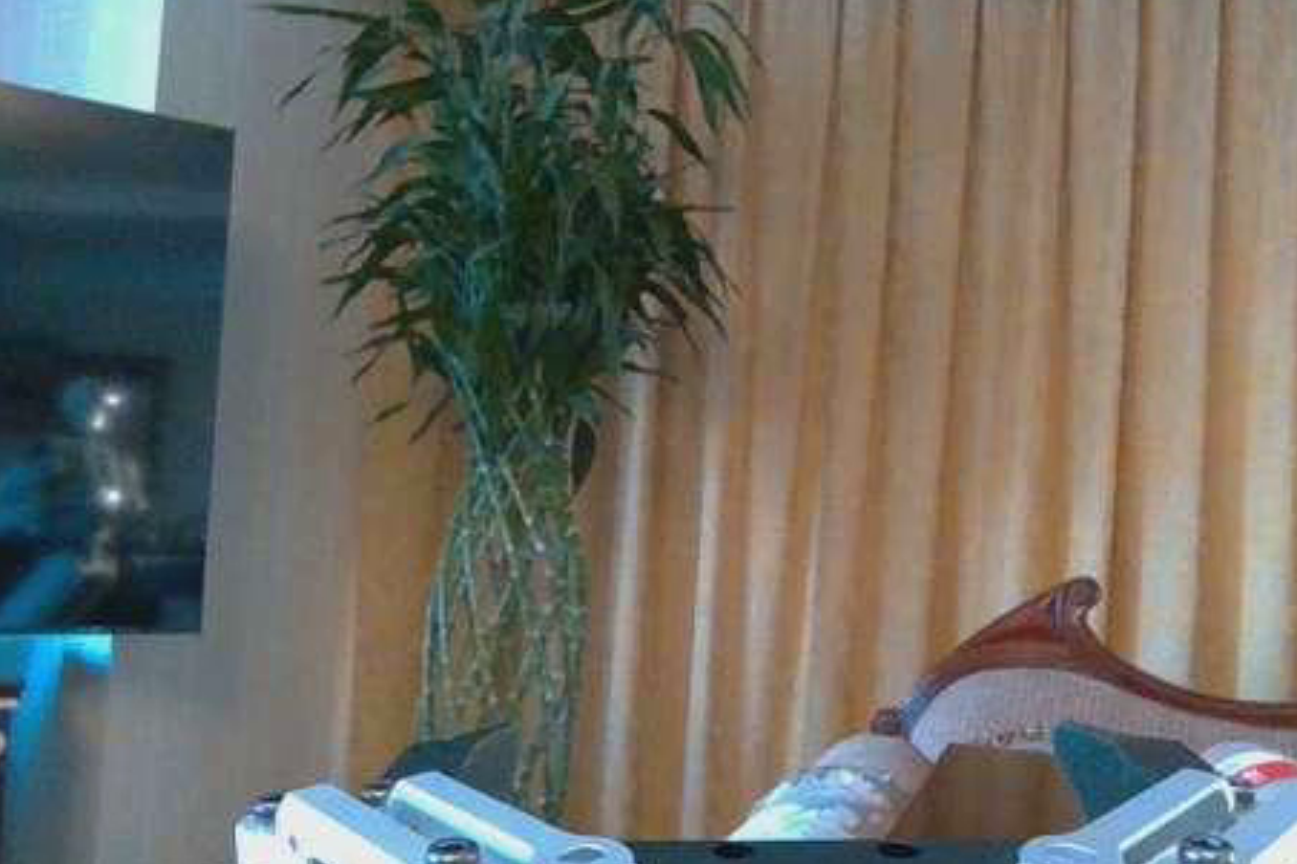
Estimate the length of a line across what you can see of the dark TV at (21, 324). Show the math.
Actual size ~ 92.7 cm
Edges: (21, 90), (21, 630)
Size in pixels = 630 - 90 = 540 px
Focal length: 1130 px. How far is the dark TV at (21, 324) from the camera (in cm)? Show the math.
Depth = focal length * actual size / size in pixels = 1130 * 92.7 / 540 = 194.0 cm
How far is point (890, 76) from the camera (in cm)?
261.2
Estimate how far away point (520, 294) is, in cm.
199.7
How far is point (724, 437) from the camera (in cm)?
267.7
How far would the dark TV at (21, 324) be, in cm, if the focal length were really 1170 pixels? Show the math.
Depth = focal length * actual size / size in pixels = 1170 * 92.7 / 540 = 200.8 cm
